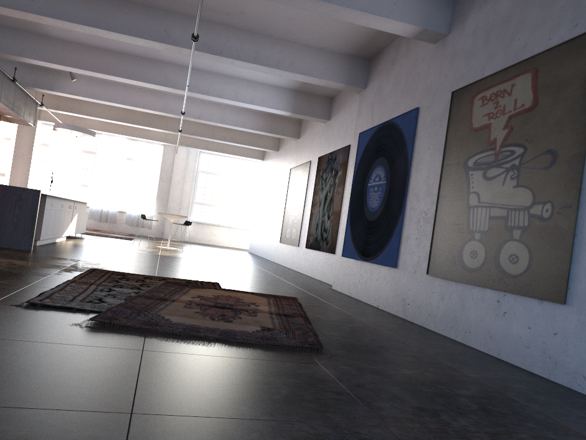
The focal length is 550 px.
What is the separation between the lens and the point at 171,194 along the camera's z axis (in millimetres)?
22562

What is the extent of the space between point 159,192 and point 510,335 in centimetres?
1952

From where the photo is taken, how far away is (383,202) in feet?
25.7

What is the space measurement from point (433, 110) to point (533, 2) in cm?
188

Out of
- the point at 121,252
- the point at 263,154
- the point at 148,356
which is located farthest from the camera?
the point at 263,154

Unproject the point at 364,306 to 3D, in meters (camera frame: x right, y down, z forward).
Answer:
(0.97, 1.17, 7.42)

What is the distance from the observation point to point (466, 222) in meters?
5.54

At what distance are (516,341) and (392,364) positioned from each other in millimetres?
1333

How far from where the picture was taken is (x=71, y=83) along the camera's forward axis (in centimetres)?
1388

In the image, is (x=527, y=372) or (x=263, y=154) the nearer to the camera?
(x=527, y=372)

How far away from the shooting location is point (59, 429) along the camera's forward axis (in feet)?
6.49

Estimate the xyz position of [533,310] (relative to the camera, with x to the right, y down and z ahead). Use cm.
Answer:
(194, 73, 435)

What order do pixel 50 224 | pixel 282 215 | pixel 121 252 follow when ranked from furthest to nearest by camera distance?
pixel 282 215 → pixel 121 252 → pixel 50 224

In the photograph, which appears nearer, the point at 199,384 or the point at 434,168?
the point at 199,384

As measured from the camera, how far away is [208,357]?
132 inches

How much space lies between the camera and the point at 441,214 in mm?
6088

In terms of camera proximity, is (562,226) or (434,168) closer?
(562,226)

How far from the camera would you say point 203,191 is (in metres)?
23.3

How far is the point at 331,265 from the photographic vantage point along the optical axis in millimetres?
10554

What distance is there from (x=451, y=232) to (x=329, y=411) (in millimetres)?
3634

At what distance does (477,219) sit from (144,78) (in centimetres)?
828

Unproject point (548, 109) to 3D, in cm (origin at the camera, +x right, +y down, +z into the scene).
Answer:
(214, -92, 453)

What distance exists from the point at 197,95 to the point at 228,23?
3240mm
